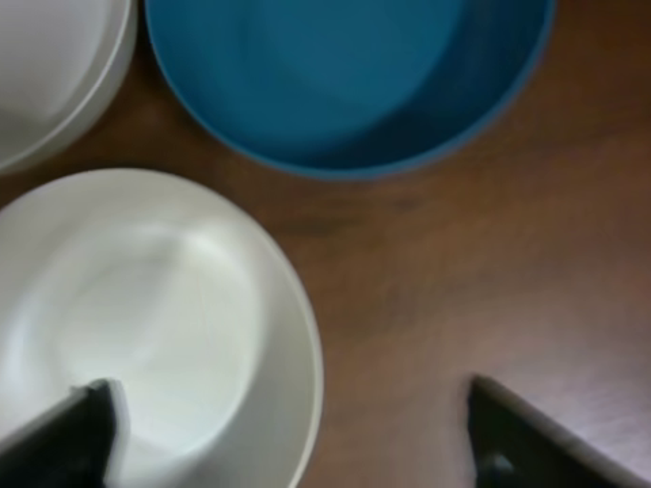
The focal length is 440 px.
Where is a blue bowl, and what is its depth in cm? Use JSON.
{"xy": [345, 87], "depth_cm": 26.2}
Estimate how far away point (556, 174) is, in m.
0.247
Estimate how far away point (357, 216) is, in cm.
25.5
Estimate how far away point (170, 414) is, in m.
0.254
